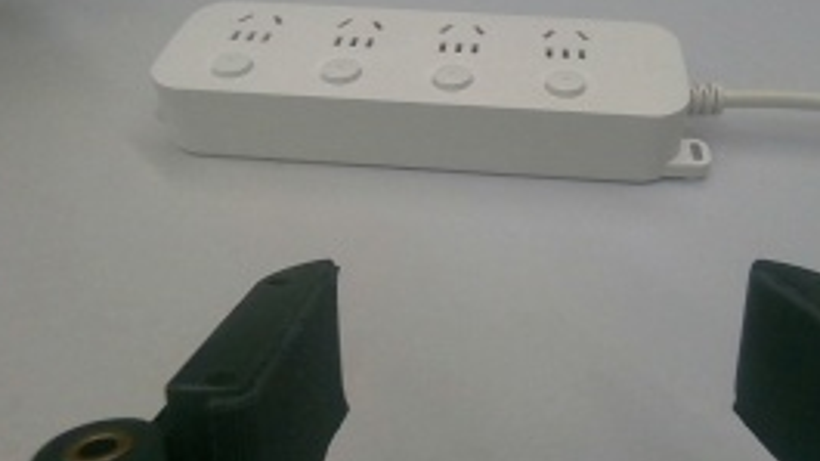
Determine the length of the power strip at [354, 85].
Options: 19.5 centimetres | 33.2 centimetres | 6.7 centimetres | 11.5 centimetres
19.5 centimetres
